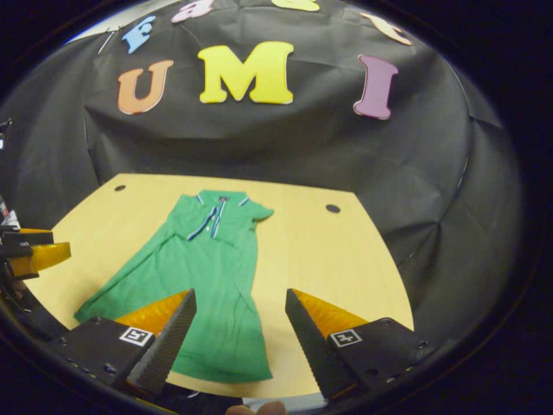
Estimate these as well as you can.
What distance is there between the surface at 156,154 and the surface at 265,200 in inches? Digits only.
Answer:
22.5
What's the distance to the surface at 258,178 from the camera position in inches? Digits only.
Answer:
29.9
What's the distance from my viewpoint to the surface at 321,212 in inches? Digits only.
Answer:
23.5
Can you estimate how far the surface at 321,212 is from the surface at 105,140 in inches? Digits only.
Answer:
44.5
